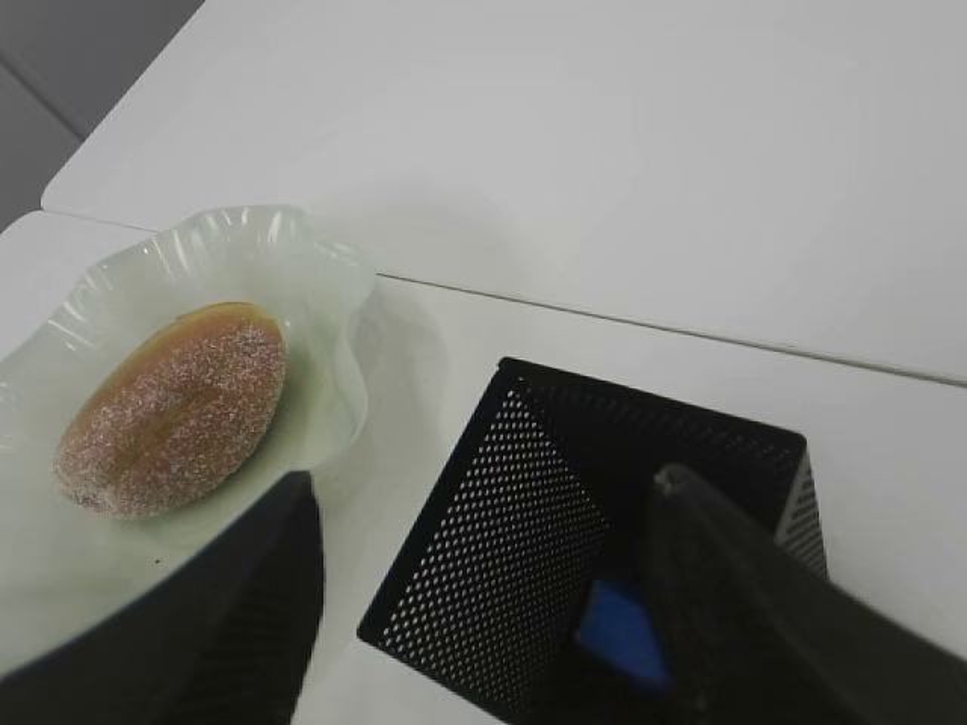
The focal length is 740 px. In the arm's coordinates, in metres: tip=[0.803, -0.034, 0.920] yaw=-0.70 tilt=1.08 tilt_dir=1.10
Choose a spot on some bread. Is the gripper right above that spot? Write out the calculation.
Bread: pixel (174, 410)
Going straight down, the gripper lands at: (643, 650)
Error right in the picture ~ -0.170 m
Error up in the picture ~ 0.100 m
Picture right, in the arm's axes = (cos(yaw), sin(yaw)) = (cos(-0.70), sin(-0.70)) = (0.765, -0.644)
Picture up, in the arm's axes = (-sin(yaw), cos(yaw)) = (0.644, 0.765)
Move = error right * picture right + error up * picture up = -0.170 * (0.765, -0.644) + 0.100 * (0.644, 0.765) = (-0.066, 0.186) m
New position = tip + move = (0.803, -0.034) + (-0.066, 0.186) = (0.737, 0.152) m
Distance to move = sqrt((-0.066)**2 + 0.186**2) = 0.197 m
Lined up (within 0.02 m)? 0.197 >= 0.02, so no
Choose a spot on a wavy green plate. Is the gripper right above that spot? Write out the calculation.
Wavy green plate: pixel (325, 289)
Going straight down, the gripper lands at: (643, 650)
Error right in the picture ~ -0.124 m
Error up in the picture ~ 0.165 m
Picture right, in the arm's axes = (cos(yaw), sin(yaw)) = (cos(-0.70), sin(-0.70)) = (0.765, -0.644)
Picture up, in the arm's axes = (-sin(yaw), cos(yaw)) = (0.644, 0.765)
Move = error right * picture right + error up * picture up = -0.124 * (0.765, -0.644) + 0.165 * (0.644, 0.765) = (0.011, 0.206) m
New position = tip + move = (0.803, -0.034) + (0.011, 0.206) = (0.814, 0.172) m
Distance to move = sqrt(0.011**2 + 0.206**2) = 0.206 m
Lined up (within 0.02 m)? 0.206 >= 0.02, so no
